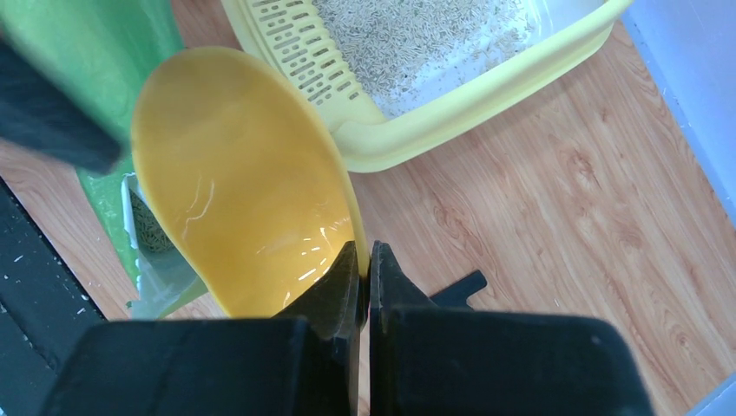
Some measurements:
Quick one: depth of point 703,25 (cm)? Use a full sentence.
In this image, the depth of point 703,25 is roughly 43.8 centimetres.
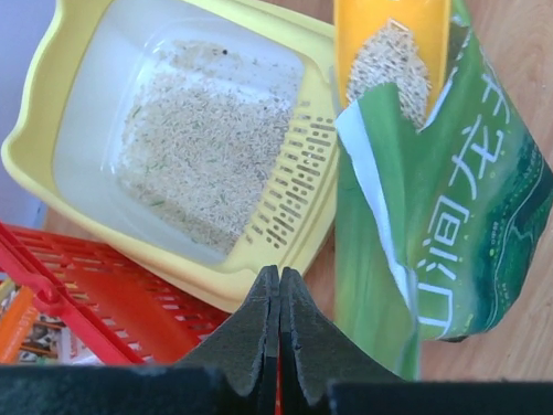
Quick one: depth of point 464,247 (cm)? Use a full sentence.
In this image, the depth of point 464,247 is roughly 27.4 centimetres.
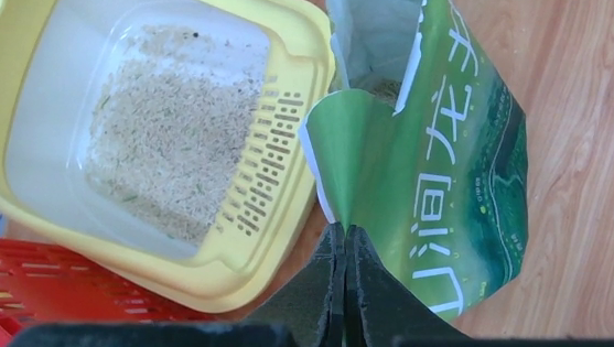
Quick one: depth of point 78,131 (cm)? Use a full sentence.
In this image, the depth of point 78,131 is roughly 59.9 centimetres.
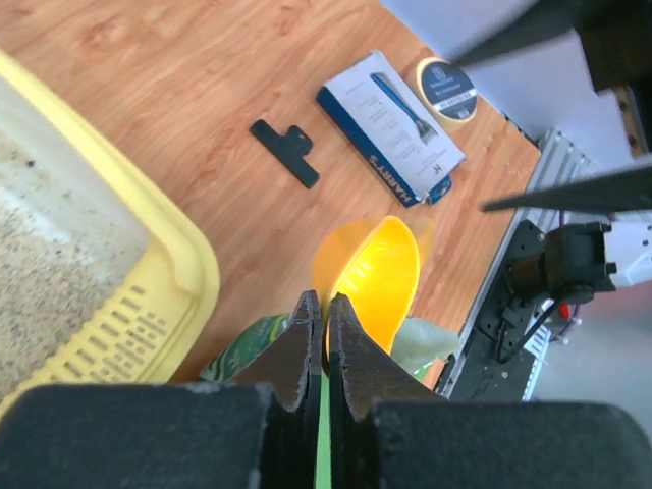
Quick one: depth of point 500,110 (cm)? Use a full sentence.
In this image, the depth of point 500,110 is roughly 78.6 centimetres.
